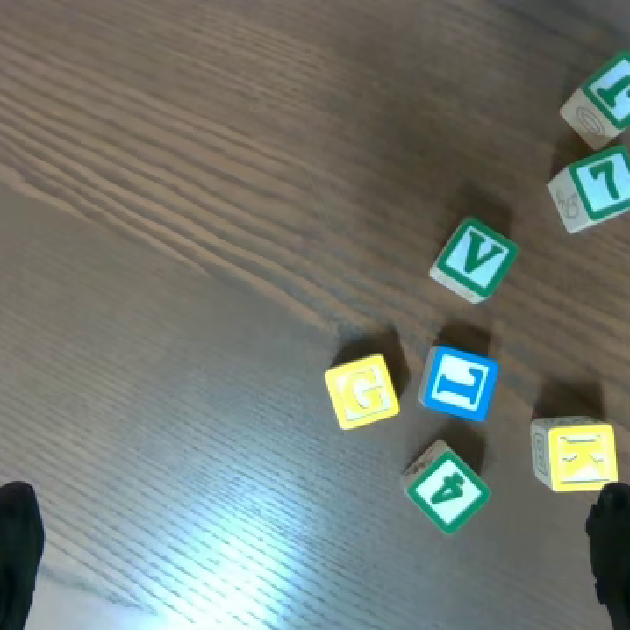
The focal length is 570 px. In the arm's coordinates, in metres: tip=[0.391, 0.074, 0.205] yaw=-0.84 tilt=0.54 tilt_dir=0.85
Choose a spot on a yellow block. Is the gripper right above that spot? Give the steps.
Yellow block: pixel (358, 379)
Where the gripper would land: (332, 415)
Error right in the picture ≈ 0.013 m
Error up in the picture ≈ 0.018 m
Picture right, in the arm's axes = (cos(yaw), sin(yaw)) = (cos(-0.84), sin(-0.84)) = (0.667, -0.745)
Picture up, in the arm's axes = (-sin(yaw), cos(yaw)) = (0.745, 0.667)
Move = error right * picture right + error up * picture up = 0.013 * (0.667, -0.745) + 0.018 * (0.745, 0.667) = (0.022, 0.002) m
Goal = tip + move = (0.391, 0.074) + (0.022, 0.002) = (0.413, 0.076) m
Distance to move = sqrt(0.022^2 + 0.002^2) = 0.022 m
Lined up (within 0.02 m)? 0.022 >= 0.02, so no
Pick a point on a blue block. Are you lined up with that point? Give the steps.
Blue block: pixel (458, 379)
Where the gripper would land: (332, 415)
Error right in the picture ≈ 0.061 m
Error up in the picture ≈ 0.018 m
Picture right, in the arm's axes = (cos(yaw), sin(yaw)) = (cos(-0.84), sin(-0.84)) = (0.667, -0.745)
Picture up, in the arm's axes = (-sin(yaw), cos(yaw)) = (0.745, 0.667)
Move = error right * picture right + error up * picture up = 0.061 * (0.667, -0.745) + 0.018 * (0.745, 0.667) = (0.054, -0.033) m
Goal = tip + move = (0.391, 0.074) + (0.054, -0.033) = (0.445, 0.041) m
Distance to move = sqrt(0.054^2 + (-0.033)^2) = 0.063 m
Lined up (within 0.02 m)? 0.063 >= 0.02, so no
